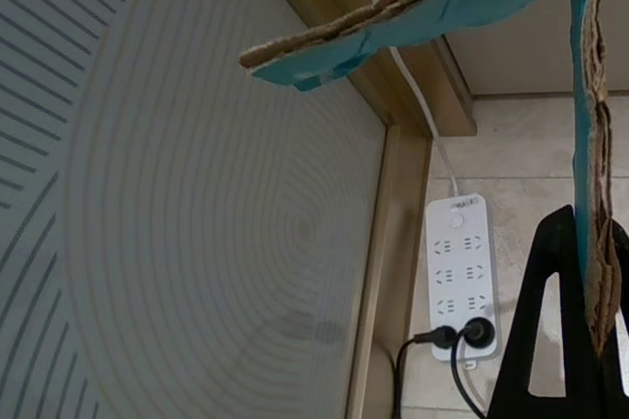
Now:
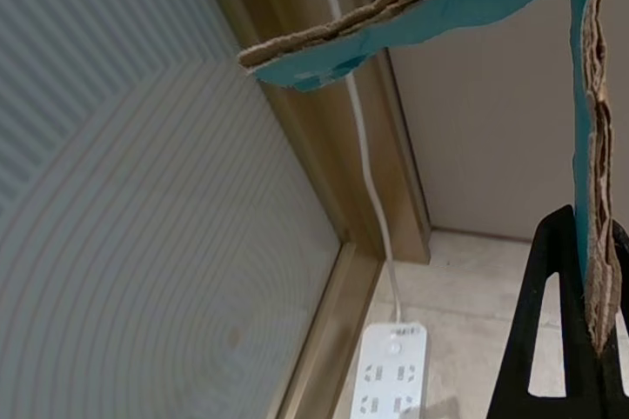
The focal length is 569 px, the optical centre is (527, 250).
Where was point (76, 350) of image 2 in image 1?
[169, 261]
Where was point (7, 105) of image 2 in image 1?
[31, 39]
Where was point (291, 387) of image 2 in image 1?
[370, 270]
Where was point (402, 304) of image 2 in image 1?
[457, 178]
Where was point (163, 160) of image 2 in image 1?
[192, 70]
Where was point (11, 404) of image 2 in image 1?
[132, 312]
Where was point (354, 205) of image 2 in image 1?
[390, 86]
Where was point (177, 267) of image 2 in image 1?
[236, 173]
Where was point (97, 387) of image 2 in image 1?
[197, 290]
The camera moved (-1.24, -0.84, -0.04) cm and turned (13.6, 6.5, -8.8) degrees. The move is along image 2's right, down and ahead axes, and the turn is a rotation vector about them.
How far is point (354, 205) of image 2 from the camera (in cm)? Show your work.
Same point in image 1: (390, 86)
Lens distortion: small
Without the rotation = (390, 86) rotated by (-13.6, -6.5, 8.8) degrees = (344, 199)
Shift in x = 344 - 354 = -10 px
Pixels from centre = 344 - 527 = -183 px
Depth = (focal length * move right - pixels from centre * move ahead) / shift = (569 * (-1.24) - (-183) * (-0.04)) / (-10) = (-705.56 - 7.32) / (-10) = -712.88 / (-10) = 71.3 cm
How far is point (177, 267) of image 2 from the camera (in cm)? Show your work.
Same point in image 1: (236, 173)
Lens distortion: small
Without the rotation = (236, 173) rotated by (-13.6, -6.5, 8.8) degrees = (160, 257)
Shift in x = 160 - 177 = -17 px
Pixels from centre = 160 - 527 = -367 px
Depth = (focal length * move right - pixels from centre * move ahead) / shift = (569 * (-1.24) - (-367) * (-0.04)) / (-17) = (-705.56 - 14.68) / (-17) = -720.24 / (-17) = 42.4 cm
